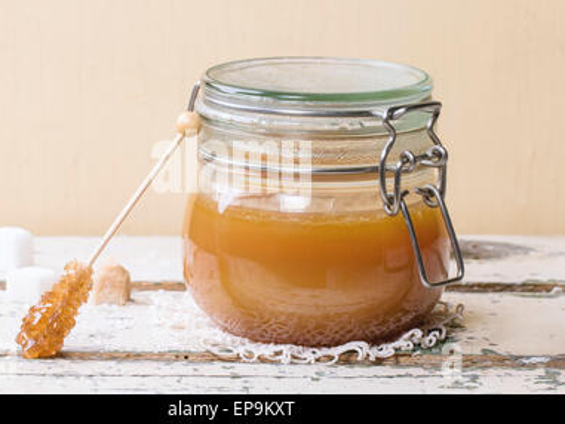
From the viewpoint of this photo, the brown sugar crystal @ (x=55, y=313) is 572 millimeters away.
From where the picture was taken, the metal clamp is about 572 millimeters away.
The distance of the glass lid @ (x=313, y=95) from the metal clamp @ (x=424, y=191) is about 58 millimeters.
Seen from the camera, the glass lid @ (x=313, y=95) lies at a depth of 551 millimeters.
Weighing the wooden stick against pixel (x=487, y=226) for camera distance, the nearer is the wooden stick.
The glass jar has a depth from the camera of 559 millimeters.
